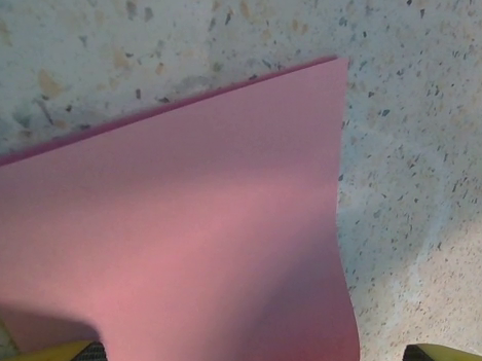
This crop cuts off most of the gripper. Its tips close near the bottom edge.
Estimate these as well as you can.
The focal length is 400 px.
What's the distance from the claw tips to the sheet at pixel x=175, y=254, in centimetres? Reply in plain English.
The sheet at pixel x=175, y=254 sits 3.1 centimetres from the gripper's fingertips.

